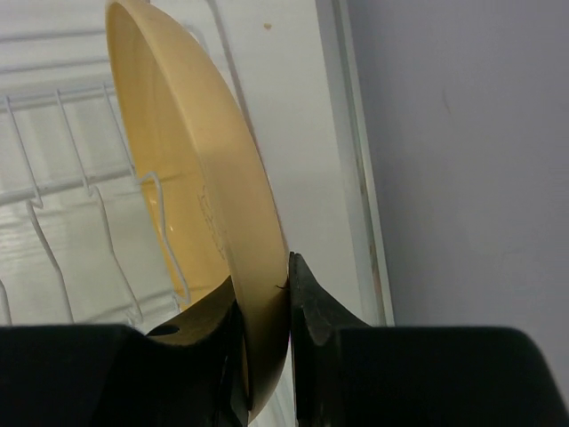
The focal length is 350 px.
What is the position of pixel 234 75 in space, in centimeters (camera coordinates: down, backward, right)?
(-12.5, -31.2, -4.6)

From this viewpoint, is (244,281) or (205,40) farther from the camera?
(205,40)

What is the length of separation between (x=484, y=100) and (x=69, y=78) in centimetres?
31.3

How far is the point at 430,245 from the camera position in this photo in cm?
33.9

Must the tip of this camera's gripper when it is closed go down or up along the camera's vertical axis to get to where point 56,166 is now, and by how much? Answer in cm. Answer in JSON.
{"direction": "up", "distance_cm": 5.6}

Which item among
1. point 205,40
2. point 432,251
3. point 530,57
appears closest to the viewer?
point 530,57

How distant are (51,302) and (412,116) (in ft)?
1.11

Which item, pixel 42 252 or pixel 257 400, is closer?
pixel 257 400

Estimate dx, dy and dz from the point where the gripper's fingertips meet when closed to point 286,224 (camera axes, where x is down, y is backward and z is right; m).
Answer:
(-0.011, -0.178, 0.006)

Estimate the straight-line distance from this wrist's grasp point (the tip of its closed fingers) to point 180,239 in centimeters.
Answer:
11.8

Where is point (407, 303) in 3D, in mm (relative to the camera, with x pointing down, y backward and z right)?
(95, -378, 131)

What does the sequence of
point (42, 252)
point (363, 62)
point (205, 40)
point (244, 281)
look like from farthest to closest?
point (363, 62) > point (205, 40) > point (42, 252) > point (244, 281)

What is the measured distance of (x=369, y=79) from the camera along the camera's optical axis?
375 mm

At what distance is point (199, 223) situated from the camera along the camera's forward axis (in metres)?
0.22

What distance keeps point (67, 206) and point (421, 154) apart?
303mm

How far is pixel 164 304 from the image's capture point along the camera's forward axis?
0.28m

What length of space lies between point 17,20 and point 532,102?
1.197 ft

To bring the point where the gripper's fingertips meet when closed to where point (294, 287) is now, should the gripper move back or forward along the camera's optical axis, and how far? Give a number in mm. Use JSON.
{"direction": "back", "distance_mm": 46}

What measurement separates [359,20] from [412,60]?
0.09 metres

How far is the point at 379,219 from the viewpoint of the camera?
0.37 metres

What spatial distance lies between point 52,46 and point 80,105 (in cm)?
4.6

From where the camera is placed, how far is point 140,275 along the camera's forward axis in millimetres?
278

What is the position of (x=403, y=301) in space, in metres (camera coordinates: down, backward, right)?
(0.093, -0.382, 0.128)

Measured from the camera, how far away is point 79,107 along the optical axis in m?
0.26

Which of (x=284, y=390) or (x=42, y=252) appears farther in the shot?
(x=284, y=390)

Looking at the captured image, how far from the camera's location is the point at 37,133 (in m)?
0.25

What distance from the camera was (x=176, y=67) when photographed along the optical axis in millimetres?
99
